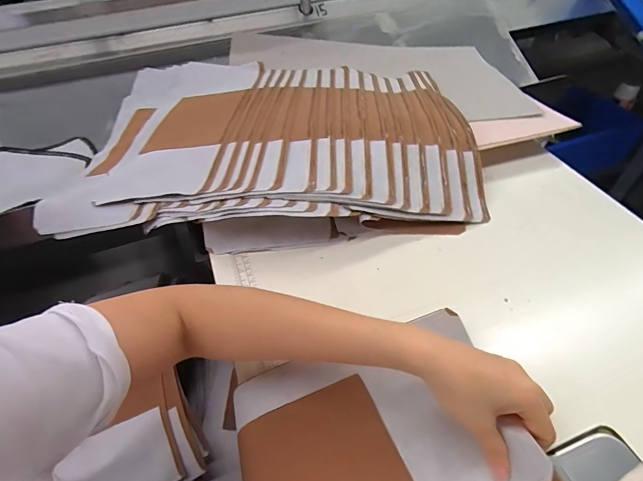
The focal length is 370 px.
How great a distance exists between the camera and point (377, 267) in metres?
0.437

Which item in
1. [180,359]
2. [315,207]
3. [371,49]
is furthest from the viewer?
[371,49]

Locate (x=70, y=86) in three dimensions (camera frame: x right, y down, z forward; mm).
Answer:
(-496, -304, 724)

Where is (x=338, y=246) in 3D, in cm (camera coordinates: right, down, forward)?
(2.2, 0.8, 46.4)

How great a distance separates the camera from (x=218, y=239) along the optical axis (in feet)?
1.513

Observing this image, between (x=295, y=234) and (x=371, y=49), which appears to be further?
(x=371, y=49)

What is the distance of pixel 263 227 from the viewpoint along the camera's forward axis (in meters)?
0.451

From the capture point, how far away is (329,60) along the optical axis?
0.810 m

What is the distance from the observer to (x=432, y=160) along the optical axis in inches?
19.88

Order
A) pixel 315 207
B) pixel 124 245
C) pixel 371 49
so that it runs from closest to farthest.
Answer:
pixel 315 207 < pixel 371 49 < pixel 124 245

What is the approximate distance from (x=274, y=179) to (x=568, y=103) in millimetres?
1305

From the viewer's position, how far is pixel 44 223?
0.503m

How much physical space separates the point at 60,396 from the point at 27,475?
0.053m

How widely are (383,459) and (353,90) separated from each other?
575 millimetres

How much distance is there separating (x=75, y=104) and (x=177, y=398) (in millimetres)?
624

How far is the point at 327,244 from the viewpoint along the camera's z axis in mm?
466

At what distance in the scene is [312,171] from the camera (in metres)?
0.469

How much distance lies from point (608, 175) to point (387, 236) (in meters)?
1.325

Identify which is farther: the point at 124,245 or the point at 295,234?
the point at 124,245

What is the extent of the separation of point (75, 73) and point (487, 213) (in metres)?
0.818

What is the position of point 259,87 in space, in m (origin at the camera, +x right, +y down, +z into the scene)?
(-0.116, -0.289, 0.690)

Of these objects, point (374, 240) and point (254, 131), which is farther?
point (254, 131)

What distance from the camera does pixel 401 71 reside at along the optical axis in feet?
2.594
